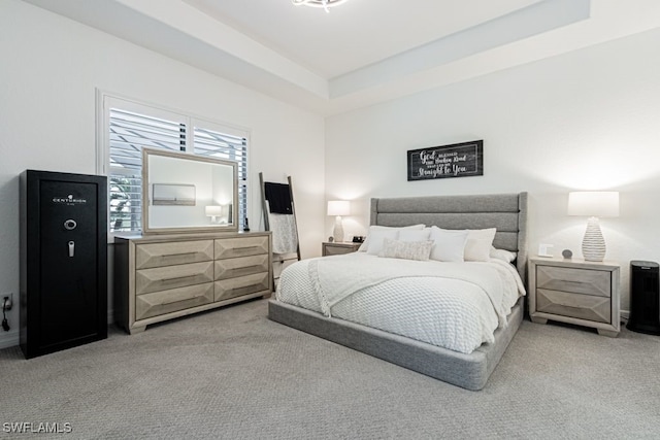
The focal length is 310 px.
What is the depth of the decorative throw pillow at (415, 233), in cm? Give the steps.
Opposite edges: (398, 236), (430, 233)
Physical size ≈ 36.9 cm
Size in the image = √((430 - 398)² + (236 - 233)²) = 32 px
Depth = focal length × physical size / size in the image = 310 × 36.9 / 32 = 357.5 cm
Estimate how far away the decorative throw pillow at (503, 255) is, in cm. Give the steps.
Opposite edges: (490, 251), (515, 258)
Physical size ≈ 28.9 cm
Size in the image = √((515 - 490)² + (258 - 251)²) = 26 px
Depth = focal length × physical size / size in the image = 310 × 28.9 / 26 = 344.6 cm
